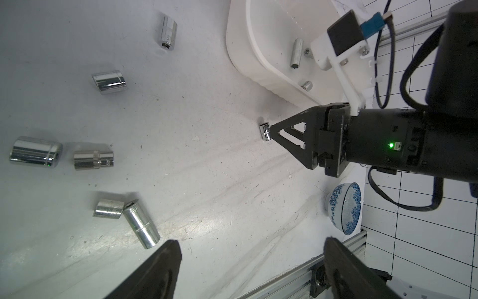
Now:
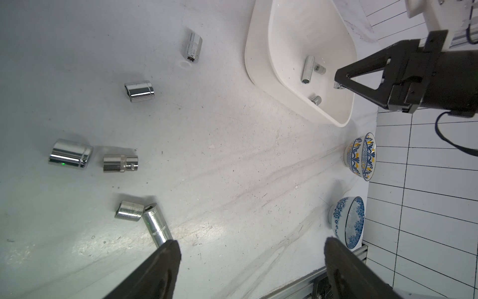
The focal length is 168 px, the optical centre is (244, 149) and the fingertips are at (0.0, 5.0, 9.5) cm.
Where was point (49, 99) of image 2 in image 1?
[6, 93]
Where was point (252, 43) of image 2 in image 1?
[233, 28]
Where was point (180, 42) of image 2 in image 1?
[153, 28]
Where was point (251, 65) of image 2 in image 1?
[234, 51]
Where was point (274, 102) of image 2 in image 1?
[261, 89]
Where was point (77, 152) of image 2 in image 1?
[43, 150]
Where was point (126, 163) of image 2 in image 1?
[100, 159]
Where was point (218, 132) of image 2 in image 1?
[202, 123]
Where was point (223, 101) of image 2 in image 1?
[205, 90]
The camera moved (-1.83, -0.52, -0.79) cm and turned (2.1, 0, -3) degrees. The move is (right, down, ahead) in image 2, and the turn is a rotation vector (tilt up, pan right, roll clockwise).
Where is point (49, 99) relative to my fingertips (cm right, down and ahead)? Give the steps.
Match in image 1: (6, 93)
Lens distortion: small
Corrected for the turn = (6, 93) rotated by (-2.1, 0, 3) degrees = (12, 88)
Shift in x = 12 - 49 = -37 px
Pixels from centre = 12 - 244 = -232 px
Depth = (focal length * move right - pixels from centre * move ahead) / shift = (168 * (-1.83) - (-232) * (-0.79)) / (-37) = (-307.44 - 183.28) / (-37) = -490.72 / (-37) = 13.3 cm
Right of the camera: about -15.5 cm
Down from the camera: about -3.7 cm
From the fingertips = (right, down, depth) - fingertips = (-15.5, -3.7, 13.3) - (0.0, 5.0, 9.5) = (-15.5, -8.7, 3.8) cm
Would closing now pinch that exact spot? no
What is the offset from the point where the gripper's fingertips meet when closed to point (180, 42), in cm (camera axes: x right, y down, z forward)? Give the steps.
Match in image 1: (153, 28)
Lens distortion: small
Corrected for the turn = (153, 28) rotated by (-2.1, 0, 3) degrees = (161, 33)
Shift in x = 161 - 180 = -19 px
Pixels from centre = 161 - 244 = -83 px
Depth = (focal length * move right - pixels from centre * move ahead) / shift = (168 * (-1.83) - (-83) * (-0.79)) / (-19) = (-307.44 - 65.57) / (-19) = -373.01 / (-19) = 19.6 cm
Right of the camera: about -7.5 cm
Down from the camera: about -11.6 cm
From the fingertips = (right, down, depth) - fingertips = (-7.5, -11.6, 19.6) - (0.0, 5.0, 9.5) = (-7.5, -16.6, 10.1) cm
Would closing now pinch that exact spot? no
